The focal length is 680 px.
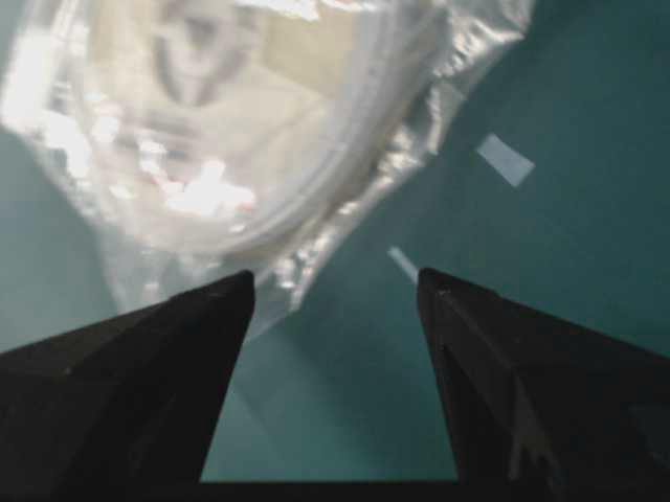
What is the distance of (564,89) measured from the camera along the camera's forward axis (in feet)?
0.646

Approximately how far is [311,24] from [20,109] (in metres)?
0.186

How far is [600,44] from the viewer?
193 mm

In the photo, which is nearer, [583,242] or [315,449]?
[583,242]

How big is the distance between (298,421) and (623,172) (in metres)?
0.134

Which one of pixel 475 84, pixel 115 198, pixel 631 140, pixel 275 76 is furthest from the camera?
pixel 115 198

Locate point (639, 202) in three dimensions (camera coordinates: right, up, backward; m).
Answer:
(0.083, 0.016, -0.183)

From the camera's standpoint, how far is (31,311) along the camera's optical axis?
0.335m

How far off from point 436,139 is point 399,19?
41 millimetres

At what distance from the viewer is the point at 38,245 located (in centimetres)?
33.7

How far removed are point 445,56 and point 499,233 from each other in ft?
0.197

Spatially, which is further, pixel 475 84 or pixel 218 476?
pixel 218 476

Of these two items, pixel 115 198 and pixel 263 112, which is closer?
pixel 263 112

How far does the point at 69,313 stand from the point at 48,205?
0.185ft

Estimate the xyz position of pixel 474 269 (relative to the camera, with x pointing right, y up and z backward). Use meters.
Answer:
(0.044, -0.003, -0.207)

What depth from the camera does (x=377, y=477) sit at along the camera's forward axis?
0.726ft

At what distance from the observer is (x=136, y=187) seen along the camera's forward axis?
287mm

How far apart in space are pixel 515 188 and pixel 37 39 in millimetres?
260

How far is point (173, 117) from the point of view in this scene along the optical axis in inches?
10.73

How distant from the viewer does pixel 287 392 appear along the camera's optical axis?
24.5 cm

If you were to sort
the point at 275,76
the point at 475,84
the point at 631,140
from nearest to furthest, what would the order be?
1. the point at 631,140
2. the point at 475,84
3. the point at 275,76

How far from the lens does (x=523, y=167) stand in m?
0.201

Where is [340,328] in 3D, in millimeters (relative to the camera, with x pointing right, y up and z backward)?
(3, -23, -234)
